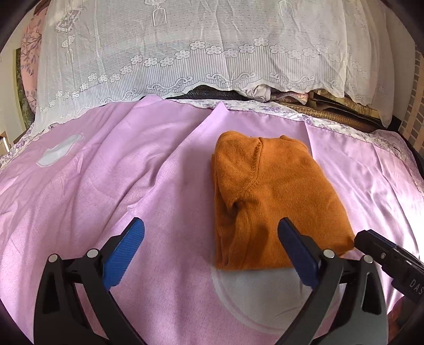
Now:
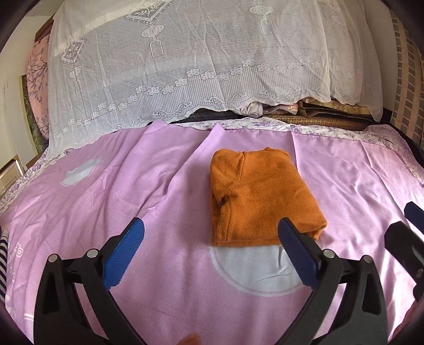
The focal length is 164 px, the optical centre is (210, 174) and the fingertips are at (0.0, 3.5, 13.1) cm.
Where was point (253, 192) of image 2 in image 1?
[276, 196]
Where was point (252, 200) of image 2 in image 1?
[276, 209]
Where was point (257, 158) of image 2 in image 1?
[277, 148]
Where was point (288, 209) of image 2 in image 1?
[322, 226]
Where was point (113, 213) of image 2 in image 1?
[82, 208]
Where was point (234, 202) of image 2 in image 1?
[254, 211]
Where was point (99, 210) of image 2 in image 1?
[68, 202]
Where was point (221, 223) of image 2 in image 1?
[238, 241]
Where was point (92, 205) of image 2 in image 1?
[63, 193]
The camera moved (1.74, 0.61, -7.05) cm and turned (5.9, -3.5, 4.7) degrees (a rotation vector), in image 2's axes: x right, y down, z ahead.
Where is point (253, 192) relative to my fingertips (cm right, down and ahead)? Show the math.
Match in image 1: (276, 196)
Lens distortion: small
With the camera's turn undone = (276, 196) rotated by (-5.9, 3.5, -4.7) degrees = (292, 208)
Disparity in x = 292 - 253 = 39 px
Pixels from centre = 292 - 210 = 82 px
Depth = (focal length × move right - pixels from centre × move ahead) / disparity = (164 × 1.74 - 82 × (-7.05)) / 39 = (285.36 - (-578.1)) / 39 = 863.46 / 39 = 22.1 cm
Right of the camera = (x - centre x) × depth / focal length = (253 - 210) × 22.1 / 164 = 5.8 cm
Down from the camera = (y - centre y) × depth / focal length = (192 - 174) × 22.1 / 164 = 2.4 cm
From the fingertips = (right, down, depth) - fingertips = (5.8, 2.4, 22.1) - (0.0, 3.5, 13.1) = (5.8, -1.1, 9.0) cm
Is that point where the fingertips would close? no
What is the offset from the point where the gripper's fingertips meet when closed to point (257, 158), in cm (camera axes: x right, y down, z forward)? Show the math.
Match in image 1: (277, 148)
Lens distortion: small
With the camera's turn undone = (277, 148) rotated by (-5.9, 3.5, -4.7) degrees = (286, 159)
Disparity in x = 286 - 257 = 29 px
Pixels from centre = 286 - 210 = 76 px
Depth = (focal length × move right - pixels from centre × move ahead) / disparity = (164 × 1.74 - 76 × (-7.05)) / 29 = (285.36 - (-535.8)) / 29 = 821.16 / 29 = 28.3 cm
Right of the camera ≈ 8.4 cm
Down from the camera ≈ -2.9 cm
From the fingertips = (right, down, depth) - fingertips = (8.4, -2.9, 28.3) - (0.0, 3.5, 13.1) = (8.4, -6.4, 15.2) cm
Is that point where the fingertips would close? no
